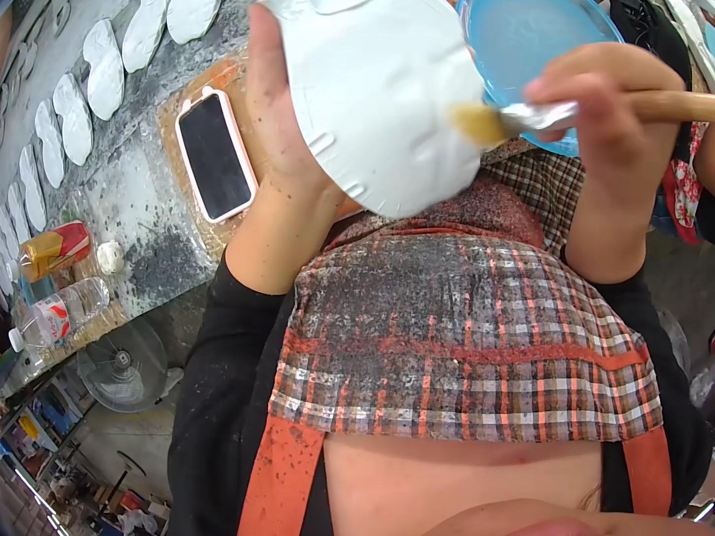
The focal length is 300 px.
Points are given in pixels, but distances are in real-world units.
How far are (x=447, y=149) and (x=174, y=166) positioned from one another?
0.35 meters

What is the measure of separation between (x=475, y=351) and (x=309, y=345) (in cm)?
10.0

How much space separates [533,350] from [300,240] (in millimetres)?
177

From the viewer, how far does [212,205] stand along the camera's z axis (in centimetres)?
32.4

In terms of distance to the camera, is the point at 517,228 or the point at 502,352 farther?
the point at 517,228

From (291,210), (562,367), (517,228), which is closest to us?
(562,367)

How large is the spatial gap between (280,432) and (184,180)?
333 millimetres

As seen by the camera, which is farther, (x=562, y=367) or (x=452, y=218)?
(x=452, y=218)

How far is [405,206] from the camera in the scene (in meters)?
0.17

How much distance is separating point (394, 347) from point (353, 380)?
0.03 metres

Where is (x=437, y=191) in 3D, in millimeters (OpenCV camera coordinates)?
(47, -46, 171)

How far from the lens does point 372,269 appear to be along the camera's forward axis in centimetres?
20.8

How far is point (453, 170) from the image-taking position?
16.0cm

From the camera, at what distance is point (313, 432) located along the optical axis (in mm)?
148

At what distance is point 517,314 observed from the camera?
17.3 cm

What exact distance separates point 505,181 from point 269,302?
1.222 ft

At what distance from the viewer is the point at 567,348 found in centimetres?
14.4

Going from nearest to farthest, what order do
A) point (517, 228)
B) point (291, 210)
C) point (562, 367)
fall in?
point (562, 367)
point (291, 210)
point (517, 228)

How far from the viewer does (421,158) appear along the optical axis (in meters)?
0.15

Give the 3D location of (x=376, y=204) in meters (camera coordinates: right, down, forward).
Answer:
(0.011, -0.037, 0.172)

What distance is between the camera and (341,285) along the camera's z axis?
0.676ft

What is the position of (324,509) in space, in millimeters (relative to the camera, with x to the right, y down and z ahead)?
(-21, 129, 122)

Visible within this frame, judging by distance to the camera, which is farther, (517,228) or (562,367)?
(517,228)
